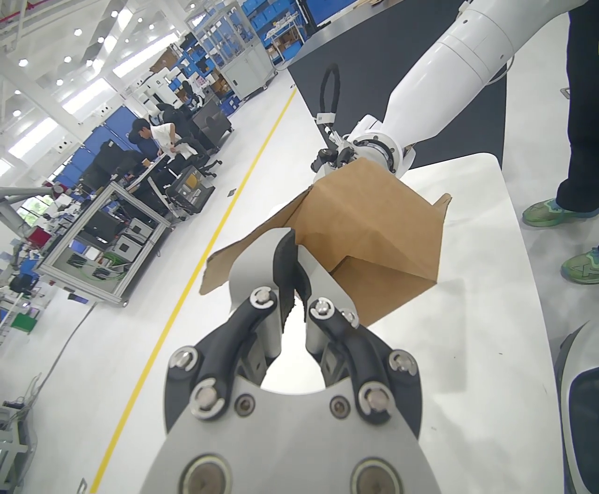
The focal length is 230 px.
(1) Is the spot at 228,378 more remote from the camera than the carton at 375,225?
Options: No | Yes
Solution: No
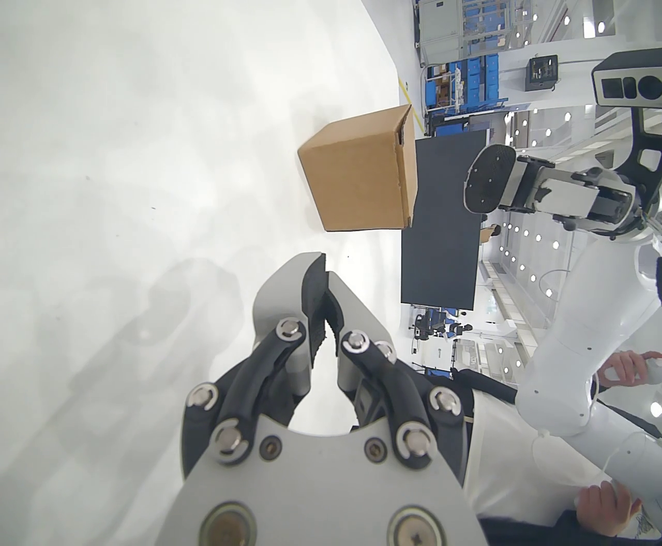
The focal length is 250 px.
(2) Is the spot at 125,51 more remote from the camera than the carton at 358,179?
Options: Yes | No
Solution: No
